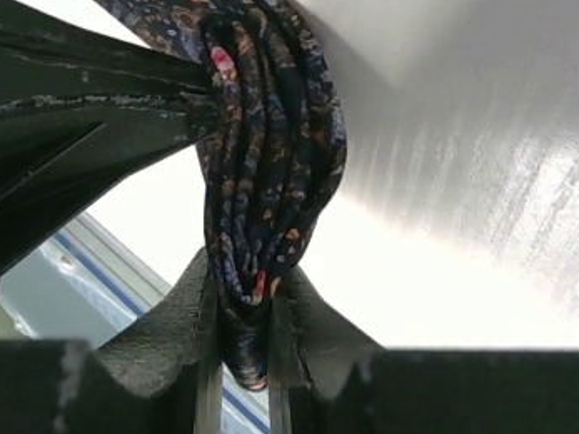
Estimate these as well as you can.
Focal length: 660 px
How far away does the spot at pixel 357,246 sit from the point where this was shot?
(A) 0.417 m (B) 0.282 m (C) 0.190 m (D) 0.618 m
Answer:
C
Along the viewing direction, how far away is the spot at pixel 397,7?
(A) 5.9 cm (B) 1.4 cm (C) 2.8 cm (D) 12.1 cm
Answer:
D
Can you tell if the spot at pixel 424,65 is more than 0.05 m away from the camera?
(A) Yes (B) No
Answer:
A
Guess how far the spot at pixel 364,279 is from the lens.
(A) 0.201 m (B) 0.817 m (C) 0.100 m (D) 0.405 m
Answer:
A
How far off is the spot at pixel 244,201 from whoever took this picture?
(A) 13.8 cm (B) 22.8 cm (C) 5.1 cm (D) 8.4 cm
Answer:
A
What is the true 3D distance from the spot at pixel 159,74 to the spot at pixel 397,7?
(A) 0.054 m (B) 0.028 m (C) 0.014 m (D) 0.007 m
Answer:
A
